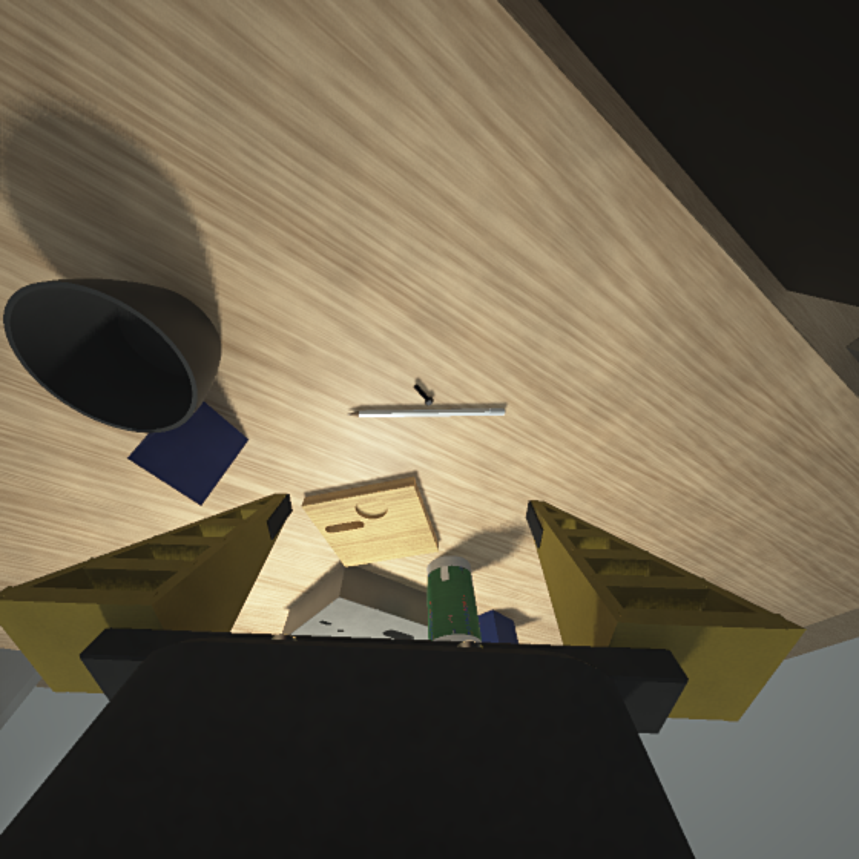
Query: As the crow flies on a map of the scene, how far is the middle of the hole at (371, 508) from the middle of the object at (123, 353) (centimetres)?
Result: About 24 cm.
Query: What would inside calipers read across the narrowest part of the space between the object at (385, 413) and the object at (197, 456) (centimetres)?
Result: About 11 cm.
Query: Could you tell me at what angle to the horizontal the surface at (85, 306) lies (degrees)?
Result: About 74°.
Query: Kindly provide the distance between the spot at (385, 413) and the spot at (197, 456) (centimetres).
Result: About 16 cm.
